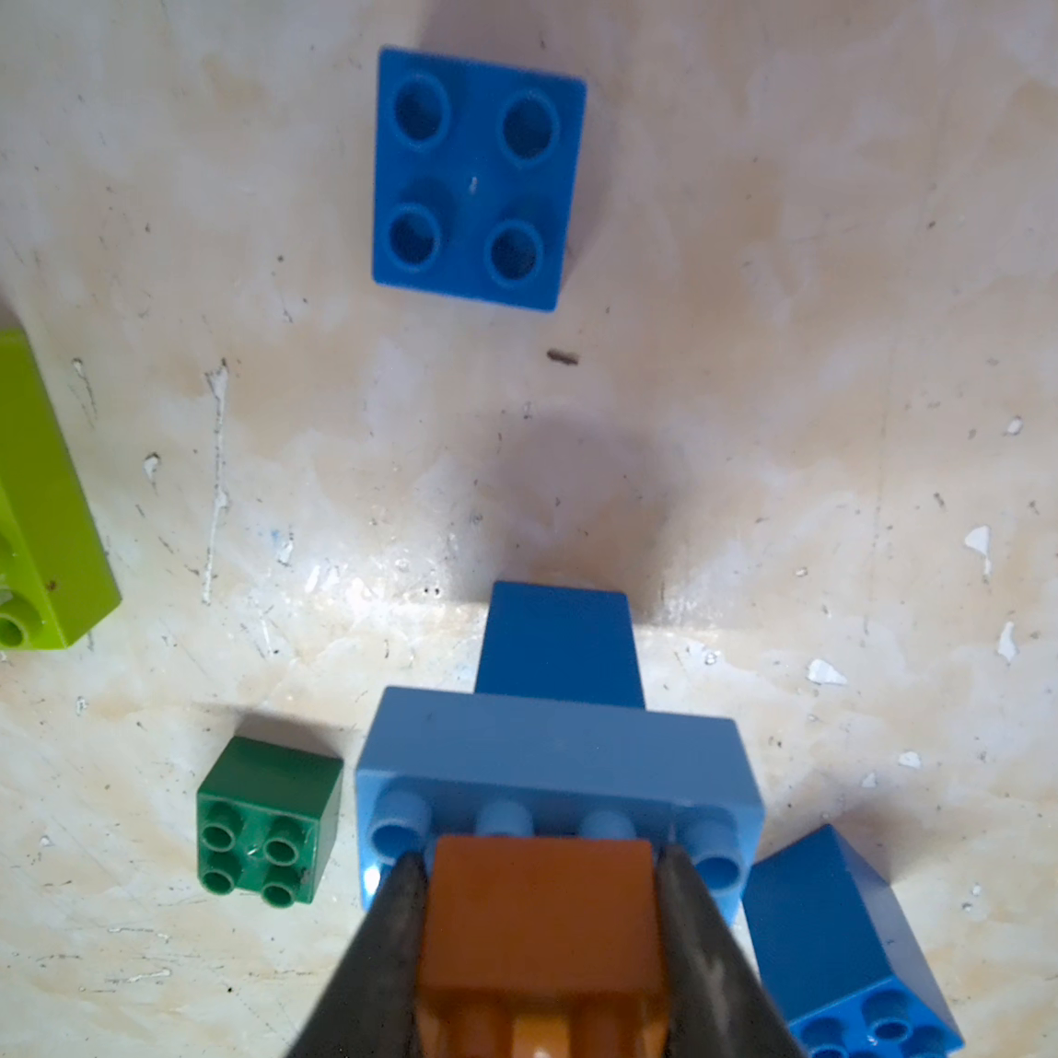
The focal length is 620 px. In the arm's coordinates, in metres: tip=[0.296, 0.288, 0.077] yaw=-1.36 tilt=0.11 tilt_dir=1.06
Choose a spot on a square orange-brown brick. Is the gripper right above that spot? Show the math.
Square orange-brown brick: pixel (540, 932)
Where the gripper would land: (538, 884)
Error right in the picture ≈ 0.001 m
Error up in the picture ≈ 0.010 m (as if seen from straight overhead; perspective puts the point's pixel below the landing spot)
Picture right, in the arm's axes = (cos(yaw), sin(yaw)) = (cos(-1.36), sin(-1.36)) = (0.209, -0.978)
Picture up, in the arm's axes = (-sin(yaw), cos(yaw)) = (0.978, 0.209)
Move = error right × picture right + error up × picture up = 0.001 × (0.209, -0.978) + 0.010 × (0.978, 0.209) = (0.010, 0.001) m
Target = tip + move = (0.296, 0.288) + (0.010, 0.001) = (0.306, 0.289) m
Length of the move = √(0.010² + 0.001²) = 0.010 m
Lined up (within 0.02 m)? 0.010 < 0.02, so yes
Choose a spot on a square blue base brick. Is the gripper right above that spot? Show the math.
Square blue base brick: pixel (560, 647)
Where the gripper would land: (538, 884)
Error right in the picture ≈ 0.001 m
Error up in the picture ≈ 0.012 m
Picture right, in the arm's axes = (cos(yaw), sin(yaw)) = (cos(-1.36), sin(-1.36)) = (0.209, -0.978)
Picture up, in the arm's axes = (-sin(yaw), cos(yaw)) = (0.978, 0.209)
Move = error right × picture right + error up × picture up = 0.001 × (0.209, -0.978) + 0.012 × (0.978, 0.209) = (0.012, 0.002) m
Target = tip + move = (0.296, 0.288) + (0.012, 0.002) = (0.308, 0.290) m
Length of the move = √(0.012² + 0.002²) = 0.012 m
Lined up (within 0.02 m)? 0.012 < 0.02, so yes
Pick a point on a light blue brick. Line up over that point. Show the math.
Light blue brick: pixel (552, 757)
Where the gripper would land: (538, 884)
Error right in the picture ≈ 0.001 m
Error up in the picture ≈ 0.012 m
Picture right, in the arm's axes = (cos(yaw), sin(yaw)) = (cos(-1.36), sin(-1.36)) = (0.209, -0.978)
Picture up, in the arm's axes = (-sin(yaw), cos(yaw)) = (0.978, 0.209)
Move = error right × picture right + error up × picture up = 0.001 × (0.209, -0.978) + 0.012 × (0.978, 0.209) = (0.012, 0.002) m
Target = tip + move = (0.296, 0.288) + (0.012, 0.002) = (0.308, 0.290) m
Length of the move = √(0.012² + 0.002²) = 0.012 m
Lined up before the move (within 0.02 m)? 0.012 < 0.02, so yes
